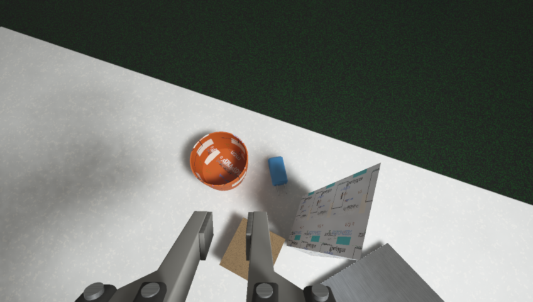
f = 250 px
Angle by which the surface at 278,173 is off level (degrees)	0 deg
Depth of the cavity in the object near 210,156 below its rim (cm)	5.4 cm
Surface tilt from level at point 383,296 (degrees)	32 deg
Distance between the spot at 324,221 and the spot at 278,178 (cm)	14.1 cm
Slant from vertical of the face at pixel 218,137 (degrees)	5 deg
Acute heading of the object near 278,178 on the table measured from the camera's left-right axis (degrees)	79 deg
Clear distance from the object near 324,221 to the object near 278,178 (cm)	2.6 cm
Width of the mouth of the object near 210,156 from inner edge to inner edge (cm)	8.5 cm
